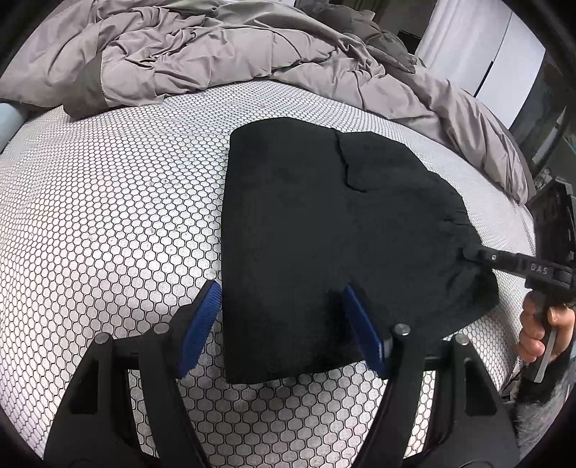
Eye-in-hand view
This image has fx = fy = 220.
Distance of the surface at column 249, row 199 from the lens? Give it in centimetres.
15.0 centimetres
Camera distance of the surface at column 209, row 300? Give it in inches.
3.8 inches
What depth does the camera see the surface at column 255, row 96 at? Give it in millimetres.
364 millimetres
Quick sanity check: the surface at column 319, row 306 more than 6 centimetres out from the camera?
yes
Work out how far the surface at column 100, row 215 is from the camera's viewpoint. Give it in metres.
0.153 metres
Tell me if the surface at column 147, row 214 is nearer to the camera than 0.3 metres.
yes
